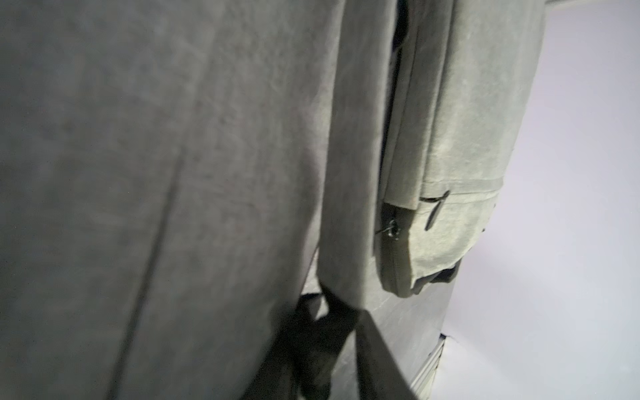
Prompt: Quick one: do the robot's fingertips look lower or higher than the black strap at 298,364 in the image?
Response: In the image, the robot's fingertips appear higher than the black strap at 298,364.

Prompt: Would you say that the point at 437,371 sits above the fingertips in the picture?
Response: No.

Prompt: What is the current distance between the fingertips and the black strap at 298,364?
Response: I'd put it at 24mm.

